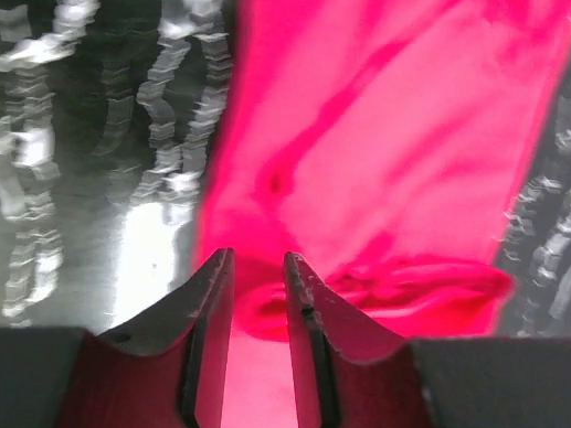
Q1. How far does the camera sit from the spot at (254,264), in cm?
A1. 22.2 cm.

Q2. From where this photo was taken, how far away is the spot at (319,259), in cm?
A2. 23.7 cm.

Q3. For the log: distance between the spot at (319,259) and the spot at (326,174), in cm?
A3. 4.7 cm.

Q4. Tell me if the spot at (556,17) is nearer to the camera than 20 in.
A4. Yep.

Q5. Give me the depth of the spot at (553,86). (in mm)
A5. 292 mm.

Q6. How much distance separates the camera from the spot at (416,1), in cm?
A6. 21.8 cm.

